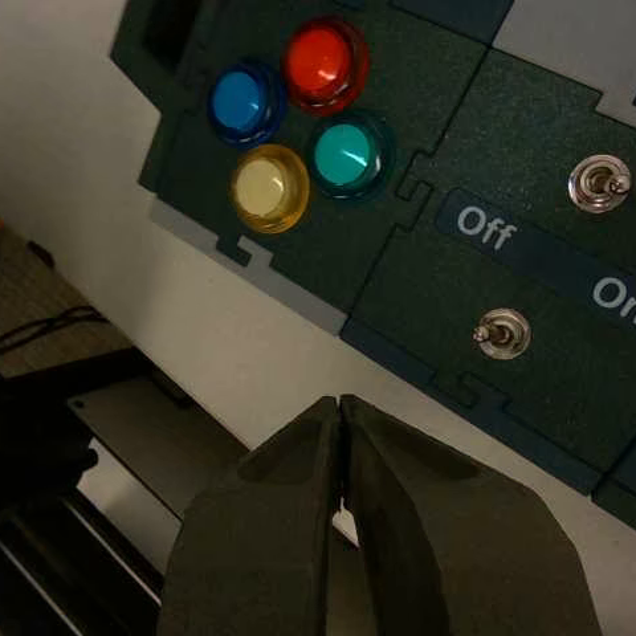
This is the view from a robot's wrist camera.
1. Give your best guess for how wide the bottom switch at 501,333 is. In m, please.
about 0.017 m
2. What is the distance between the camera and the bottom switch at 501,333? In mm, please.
about 185 mm
